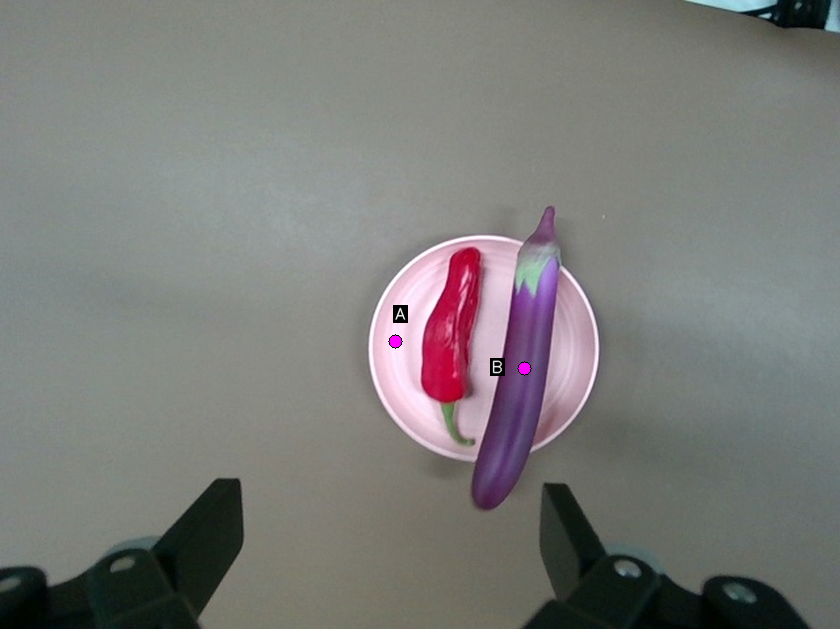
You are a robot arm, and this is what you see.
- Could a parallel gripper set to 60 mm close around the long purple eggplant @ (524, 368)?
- Yes.
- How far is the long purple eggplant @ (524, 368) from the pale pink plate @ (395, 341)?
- 120 mm
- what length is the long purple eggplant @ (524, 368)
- Roughly 250 mm.
